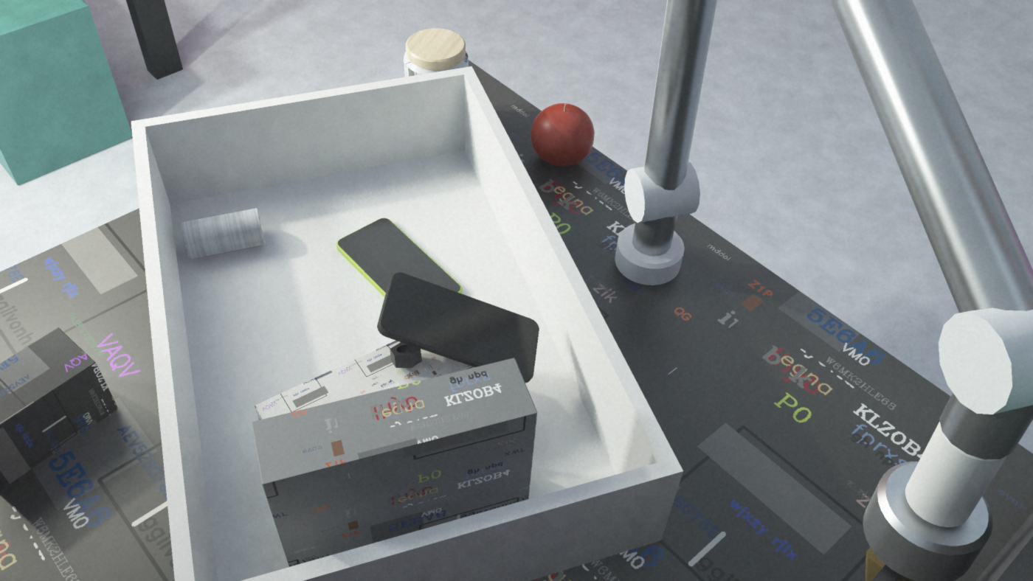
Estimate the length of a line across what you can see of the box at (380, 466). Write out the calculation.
Actual span ≈ 21.4 cm
Edges: (265, 495), (535, 428)
Apparent span = √((535 − 265)² + (495 − 428)²) = 278 px
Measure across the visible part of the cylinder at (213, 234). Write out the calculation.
Actual span ≈ 8.5 cm
Edges: (183, 241), (260, 225)
Apparent span = √((260 − 183)² + (241 − 225)²) = 79 px
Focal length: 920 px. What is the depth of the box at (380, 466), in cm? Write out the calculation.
Depth = focal length × actual span ÷ apparent span = 920 × 21.4 ÷ 278 = 70.8 cm
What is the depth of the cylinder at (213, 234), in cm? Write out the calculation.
Depth = focal length × actual span ÷ apparent span = 920 × 8.5 ÷ 79 = 99.0 cm
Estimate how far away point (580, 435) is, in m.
0.92
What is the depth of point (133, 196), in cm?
206.5
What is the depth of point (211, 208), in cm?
111.7
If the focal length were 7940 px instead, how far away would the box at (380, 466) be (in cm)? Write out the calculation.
Depth = focal length × actual span ÷ apparent span = 7940 × 21.4 ÷ 278 = 611.2 cm
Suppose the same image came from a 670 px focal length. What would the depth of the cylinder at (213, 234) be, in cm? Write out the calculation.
Depth = focal length × actual span ÷ apparent span = 670 × 8.5 ÷ 79 = 72.1 cm
